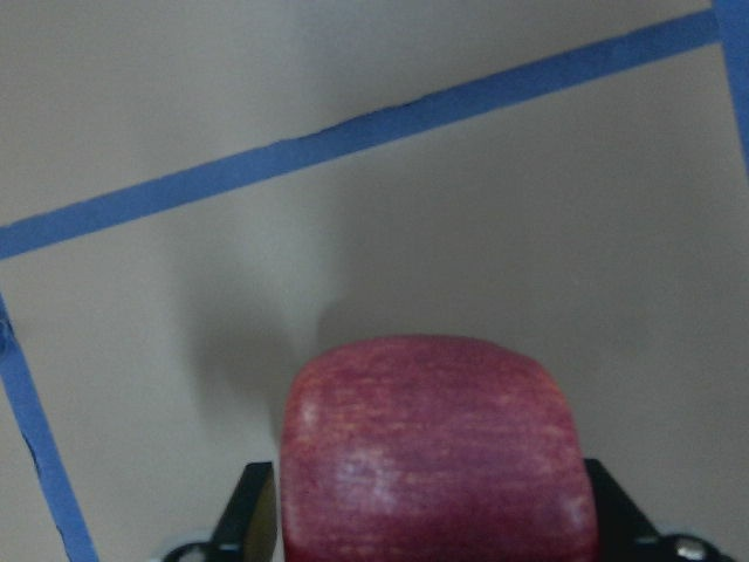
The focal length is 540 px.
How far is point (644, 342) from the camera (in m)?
0.162
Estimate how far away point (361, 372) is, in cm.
13.9
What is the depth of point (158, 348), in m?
0.171
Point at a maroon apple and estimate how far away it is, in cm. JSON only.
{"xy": [430, 450], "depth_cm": 12.7}
